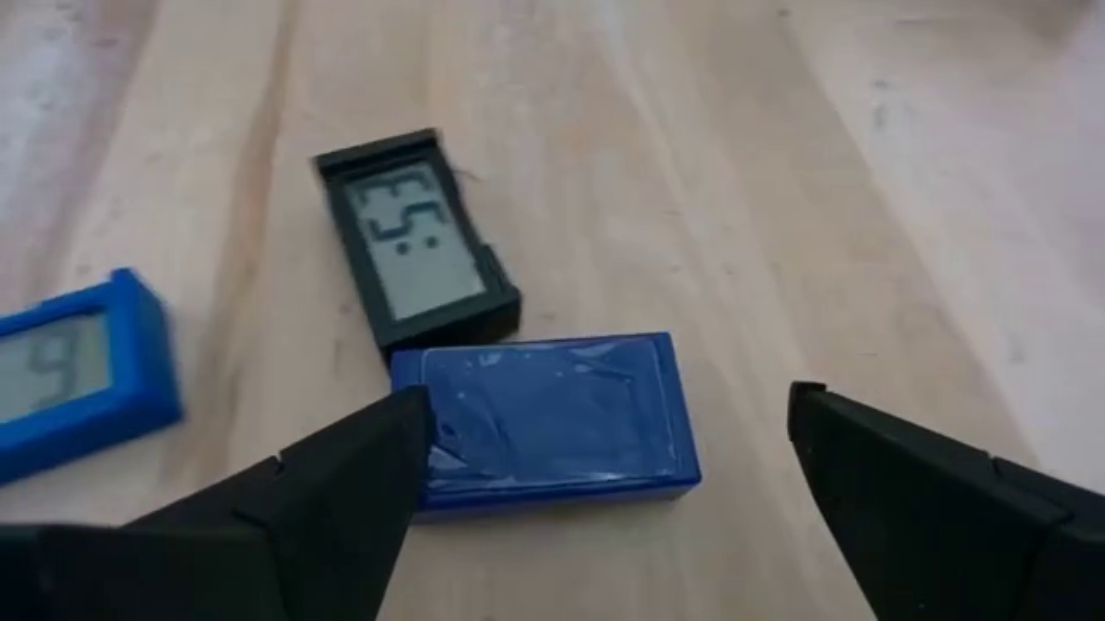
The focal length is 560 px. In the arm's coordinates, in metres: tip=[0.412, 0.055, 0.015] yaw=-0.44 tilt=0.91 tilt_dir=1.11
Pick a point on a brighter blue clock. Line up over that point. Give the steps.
Brighter blue clock: pixel (78, 370)
Spot straight below the gripper: (606, 419)
Gap right in the image ~ -0.109 m
Gap up in the image ~ 0.007 m
Image right, in the arm's axes = (cos(yaw), sin(yaw)) = (cos(-0.44), sin(-0.44)) = (0.905, -0.426)
Image up, in the arm's axes = (-sin(yaw), cos(yaw)) = (0.426, 0.905)
Move = gap right * image right + gap up * image up = -0.109 * (0.905, -0.426) + 0.007 * (0.426, 0.905) = (-0.096, 0.053) m
New position = tip + move = (0.412, 0.055) + (-0.096, 0.053) = (0.316, 0.108) m
Length of the move = sqrt((-0.096)**2 + 0.053**2) = 0.110 m
Already lined up (within 0.02 m)? 0.110 >= 0.02, so no
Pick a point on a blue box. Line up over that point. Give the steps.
Blue box: pixel (549, 420)
Spot straight below the gripper: (606, 419)
Gap right in the image ~ -0.011 m
Gap up in the image ~ -0.001 m
Image right, in the arm's axes = (cos(yaw), sin(yaw)) = (cos(-0.44), sin(-0.44)) = (0.905, -0.426)
Image up, in the arm's axes = (-sin(yaw), cos(yaw)) = (0.426, 0.905)
Move = gap right * image right + gap up * image up = -0.011 * (0.905, -0.426) + (-0.001) * (0.426, 0.905) = (-0.010, 0.004) m
New position = tip + move = (0.412, 0.055) + (-0.010, 0.004) = (0.402, 0.059) m
Length of the move = sqrt((-0.010)**2 + 0.004**2) = 0.011 m
Already lined up (within 0.02 m)? 0.011 < 0.02, so yes
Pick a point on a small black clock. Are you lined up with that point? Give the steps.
Small black clock: pixel (416, 237)
Spot straight below the gripper: (606, 419)
Gap right in the image ~ -0.045 m
Gap up in the image ~ 0.045 m
Image right, in the arm's axes = (cos(yaw), sin(yaw)) = (cos(-0.44), sin(-0.44)) = (0.905, -0.426)
Image up, in the arm's axes = (-sin(yaw), cos(yaw)) = (0.426, 0.905)
Move = gap right * image right + gap up * image up = -0.045 * (0.905, -0.426) + 0.045 * (0.426, 0.905) = (-0.022, 0.060) m
New position = tip + move = (0.412, 0.055) + (-0.022, 0.060) = (0.390, 0.115) m
Length of the move = sqrt((-0.022)**2 + 0.060**2) = 0.064 m
Lined up (within 0.02 m)? 0.064 >= 0.02, so no
